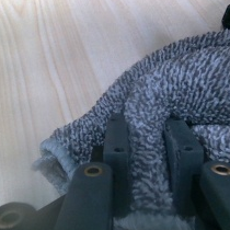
3D dist the point at 187,213 to the point at 9,198: 9.8 cm
true distance the point at 168,92 to the point at 186,226: 4.8 cm
the point at 128,107 vs the point at 9,198 nearer: the point at 128,107
the point at 187,213 depth: 7.7 cm
the point at 148,200 depth: 7.8 cm
